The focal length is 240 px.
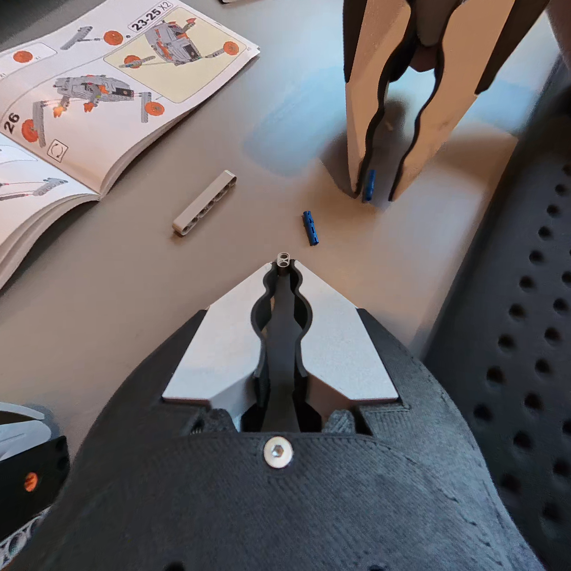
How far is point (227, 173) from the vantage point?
0.533 feet

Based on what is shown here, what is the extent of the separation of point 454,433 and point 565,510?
13.4cm

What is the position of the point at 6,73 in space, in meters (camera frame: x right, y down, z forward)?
(-0.188, -0.143, 0.162)

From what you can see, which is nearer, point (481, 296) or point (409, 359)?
point (409, 359)

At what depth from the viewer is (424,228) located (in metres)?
0.177

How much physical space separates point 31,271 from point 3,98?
12.1cm

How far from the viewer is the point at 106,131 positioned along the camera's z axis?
156 millimetres

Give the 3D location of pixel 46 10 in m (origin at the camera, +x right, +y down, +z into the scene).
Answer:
(-0.191, -0.220, 0.191)

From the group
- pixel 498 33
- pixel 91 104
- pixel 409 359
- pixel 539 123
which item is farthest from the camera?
pixel 539 123

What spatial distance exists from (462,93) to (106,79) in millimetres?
233

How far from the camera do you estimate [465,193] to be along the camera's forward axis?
0.622 ft

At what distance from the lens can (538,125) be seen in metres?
0.201

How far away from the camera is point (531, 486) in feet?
0.383

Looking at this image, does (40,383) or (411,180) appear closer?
(40,383)

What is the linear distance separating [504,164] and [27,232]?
0.340 metres

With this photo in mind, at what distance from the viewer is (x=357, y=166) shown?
0.161 meters

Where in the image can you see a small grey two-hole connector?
(283, 259)

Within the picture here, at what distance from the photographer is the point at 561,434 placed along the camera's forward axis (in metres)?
0.125
